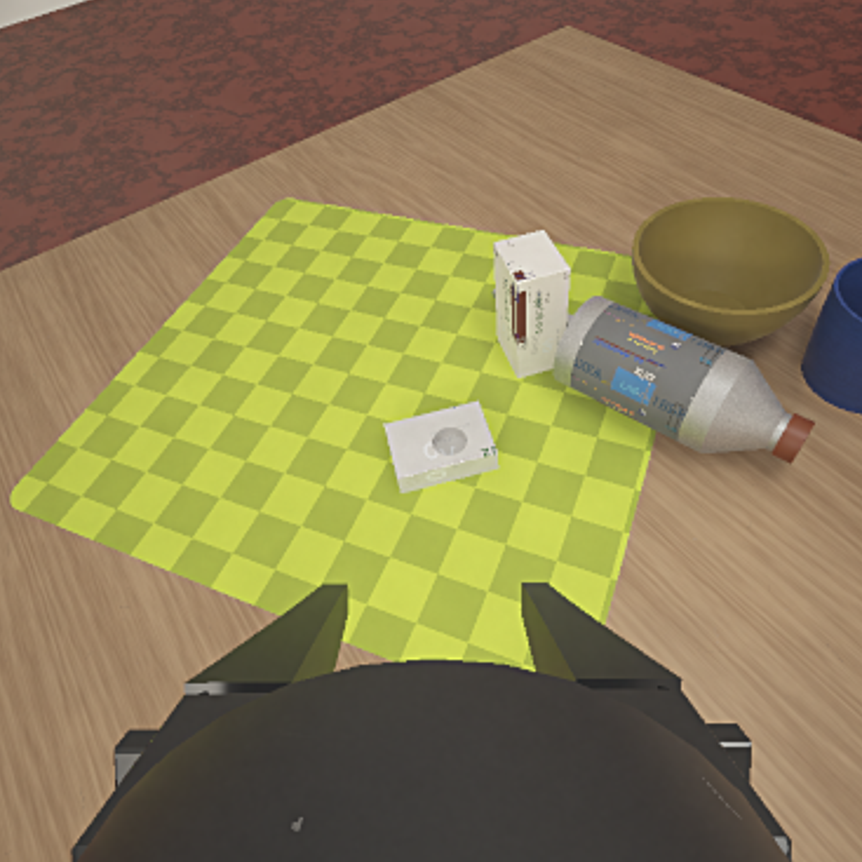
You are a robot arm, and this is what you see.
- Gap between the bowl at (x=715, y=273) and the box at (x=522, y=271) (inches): 2.4in
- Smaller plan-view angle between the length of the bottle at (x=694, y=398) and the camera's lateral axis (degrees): 40 degrees
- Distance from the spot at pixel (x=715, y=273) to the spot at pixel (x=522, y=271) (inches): 8.0in
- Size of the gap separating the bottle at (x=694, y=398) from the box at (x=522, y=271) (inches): 0.4in
